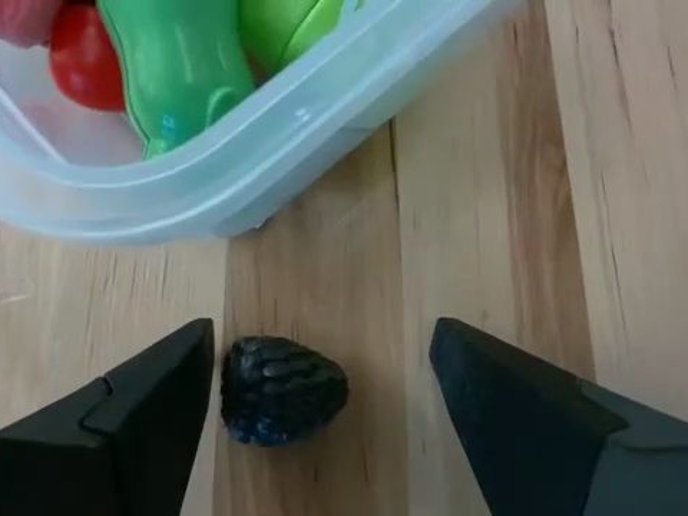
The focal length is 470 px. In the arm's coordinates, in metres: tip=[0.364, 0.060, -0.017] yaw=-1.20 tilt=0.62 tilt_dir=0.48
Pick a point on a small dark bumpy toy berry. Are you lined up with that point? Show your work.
Small dark bumpy toy berry: at (284, 384)
Where the gripper would land if it went straight down: (336, 343)
Gap right in the image ≈ -0.010 m
Gap up in the image ≈ -0.010 m
Image right, in the arm's axes = (cos(yaw), sin(yaw)) = (cos(-1.20), sin(-1.20)) = (0.362, -0.932)
Image up, in the arm's axes = (-sin(yaw), cos(yaw)) = (0.932, 0.362)
Move = gap right × image right + gap up × image up = -0.010 × (0.362, -0.932) + (-0.010) × (0.932, 0.362) = (-0.013, 0.006) m
Target = tip + move = (0.364, 0.060) + (-0.013, 0.006) = (0.351, 0.066) m
Distance to move = √((-0.013)² + 0.006²) = 0.014 m
Lined up (within 0.02 m)? 0.014 < 0.02, so yes
